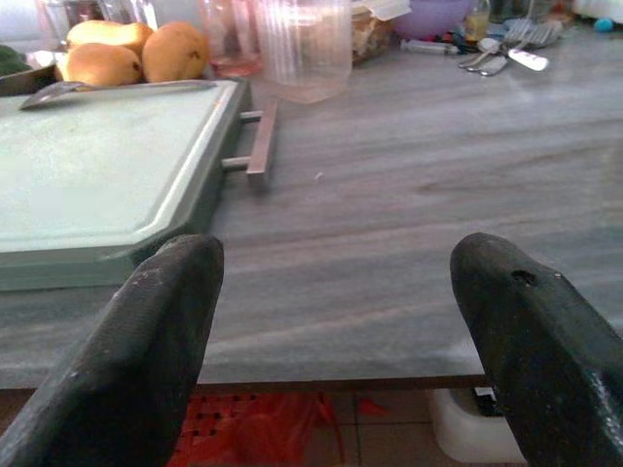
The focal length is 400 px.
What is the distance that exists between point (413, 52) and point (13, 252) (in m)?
0.455

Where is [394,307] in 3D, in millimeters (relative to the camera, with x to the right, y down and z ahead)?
(32, 31, 160)

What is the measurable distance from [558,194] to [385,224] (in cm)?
9.8

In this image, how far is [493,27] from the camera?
526mm

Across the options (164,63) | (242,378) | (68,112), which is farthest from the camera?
(164,63)

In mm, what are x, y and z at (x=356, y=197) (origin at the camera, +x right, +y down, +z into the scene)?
(23, -19, 229)

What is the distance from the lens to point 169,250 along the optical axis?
84 mm

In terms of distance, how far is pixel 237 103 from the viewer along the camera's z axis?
32.8cm

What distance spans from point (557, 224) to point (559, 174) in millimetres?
53

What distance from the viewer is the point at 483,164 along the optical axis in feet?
0.816

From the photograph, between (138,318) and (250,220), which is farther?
(250,220)

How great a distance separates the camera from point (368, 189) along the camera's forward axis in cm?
23.5

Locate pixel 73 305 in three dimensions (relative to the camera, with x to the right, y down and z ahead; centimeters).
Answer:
(-10.7, 3.3, 17.5)

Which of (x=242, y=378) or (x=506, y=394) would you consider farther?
(x=242, y=378)

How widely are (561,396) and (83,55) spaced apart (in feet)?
1.653

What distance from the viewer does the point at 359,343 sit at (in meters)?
0.149

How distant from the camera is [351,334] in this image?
5.99 inches

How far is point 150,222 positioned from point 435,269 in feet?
0.432

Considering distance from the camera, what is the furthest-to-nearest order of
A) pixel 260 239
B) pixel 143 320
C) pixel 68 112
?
pixel 68 112
pixel 260 239
pixel 143 320

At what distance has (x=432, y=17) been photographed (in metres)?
0.516

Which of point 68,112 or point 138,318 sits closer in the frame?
point 138,318

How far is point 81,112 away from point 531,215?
1.157ft

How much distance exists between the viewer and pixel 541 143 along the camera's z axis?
0.872ft
